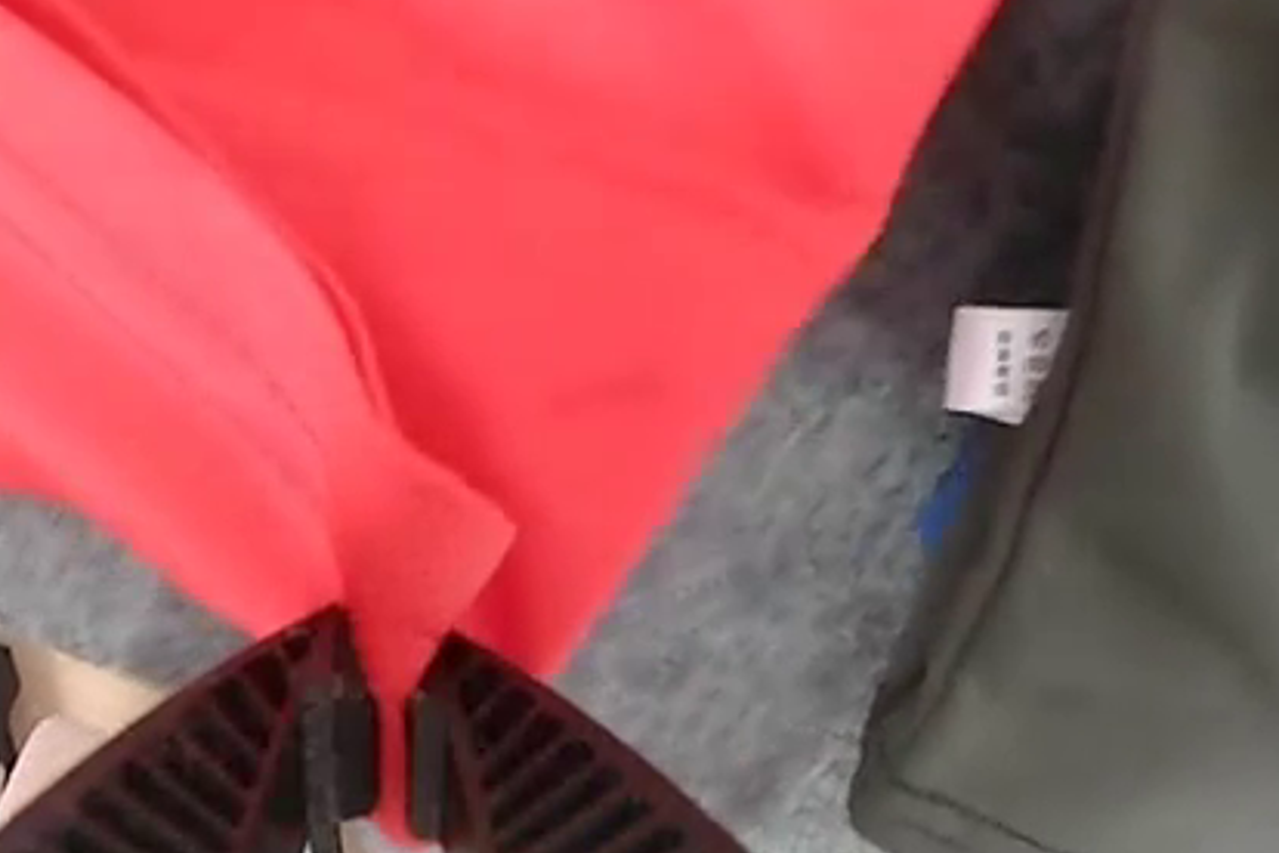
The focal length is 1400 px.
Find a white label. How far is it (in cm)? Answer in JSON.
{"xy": [999, 347], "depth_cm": 16.9}
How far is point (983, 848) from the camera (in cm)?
18.9
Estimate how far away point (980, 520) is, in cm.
17.1
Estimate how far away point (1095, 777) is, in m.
0.182
